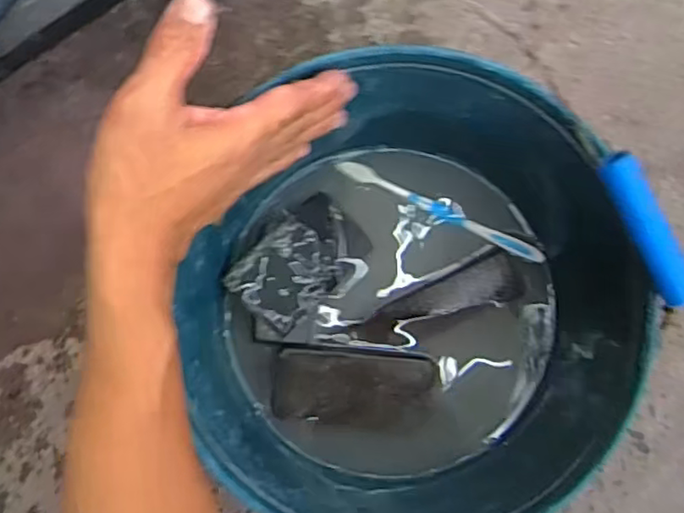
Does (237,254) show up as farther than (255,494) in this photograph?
Yes

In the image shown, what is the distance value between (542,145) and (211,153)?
235mm

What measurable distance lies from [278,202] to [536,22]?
409 mm

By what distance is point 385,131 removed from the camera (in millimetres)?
553

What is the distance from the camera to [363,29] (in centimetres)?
74.8

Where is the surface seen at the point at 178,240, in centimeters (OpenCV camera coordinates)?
(-8.8, -0.8, 35.3)

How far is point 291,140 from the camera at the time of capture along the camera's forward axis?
1.340 feet

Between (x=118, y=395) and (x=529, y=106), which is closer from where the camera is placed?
(x=118, y=395)

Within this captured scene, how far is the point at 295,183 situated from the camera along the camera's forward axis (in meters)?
0.554

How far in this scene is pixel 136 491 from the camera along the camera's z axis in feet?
1.100

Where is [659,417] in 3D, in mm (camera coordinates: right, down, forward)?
(331, 168, 687)

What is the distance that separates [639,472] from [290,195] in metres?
0.469

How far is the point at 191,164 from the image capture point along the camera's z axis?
1.108 feet

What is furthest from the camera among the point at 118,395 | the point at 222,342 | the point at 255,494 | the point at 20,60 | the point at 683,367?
the point at 683,367

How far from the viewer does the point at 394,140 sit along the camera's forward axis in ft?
1.815

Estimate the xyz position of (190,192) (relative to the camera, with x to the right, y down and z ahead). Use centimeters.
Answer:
(-7.9, -3.3, 34.4)

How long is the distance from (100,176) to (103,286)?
0.055 meters

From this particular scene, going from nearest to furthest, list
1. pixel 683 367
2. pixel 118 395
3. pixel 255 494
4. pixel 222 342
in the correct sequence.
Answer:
pixel 118 395 → pixel 255 494 → pixel 222 342 → pixel 683 367

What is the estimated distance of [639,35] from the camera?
752mm

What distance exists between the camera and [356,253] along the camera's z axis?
54.4cm

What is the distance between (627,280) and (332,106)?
0.704 ft

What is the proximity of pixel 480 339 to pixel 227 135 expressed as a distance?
1.194 ft
